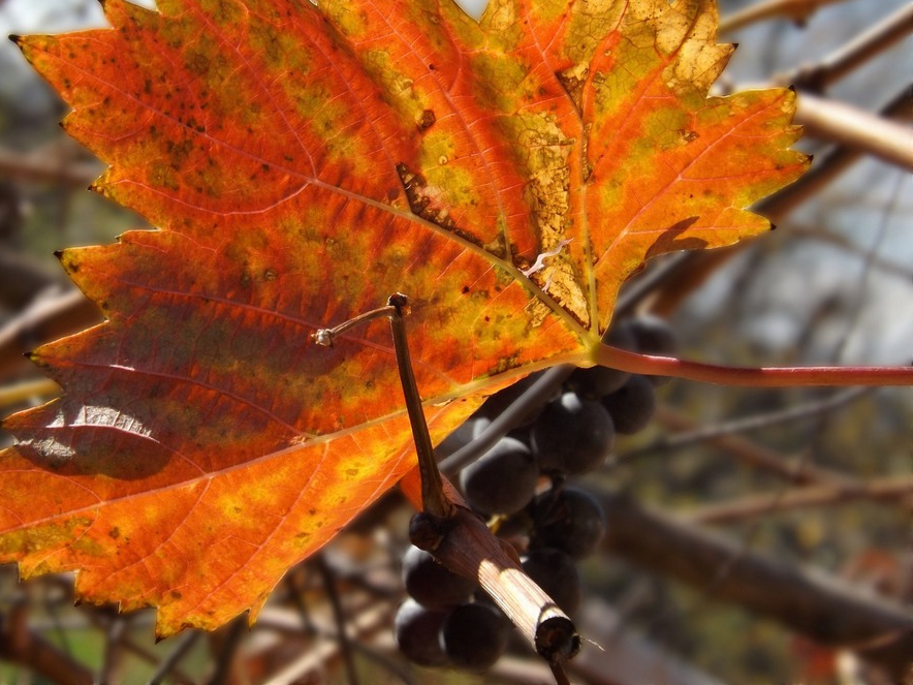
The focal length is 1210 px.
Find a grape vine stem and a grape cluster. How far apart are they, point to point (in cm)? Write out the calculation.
Grape vine stem: pixel (411, 400), depth ≈ 15.4 cm
Grape cluster: pixel (532, 512), depth ≈ 22.0 cm
Offset across the image ≈ 3.5 cm
Depth offset = 22.0 − 15.4 = 6.6 cm
Distance = √(offset across the image² + depth offset²) = √(3.5² + 6.6²) = 7.5 cm
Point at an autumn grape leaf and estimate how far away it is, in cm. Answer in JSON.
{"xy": [342, 228], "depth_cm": 17.7}
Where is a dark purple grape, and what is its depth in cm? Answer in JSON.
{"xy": [572, 435], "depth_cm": 20.9}
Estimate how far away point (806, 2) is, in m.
0.304
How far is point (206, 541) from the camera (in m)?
0.174
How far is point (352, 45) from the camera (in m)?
0.173
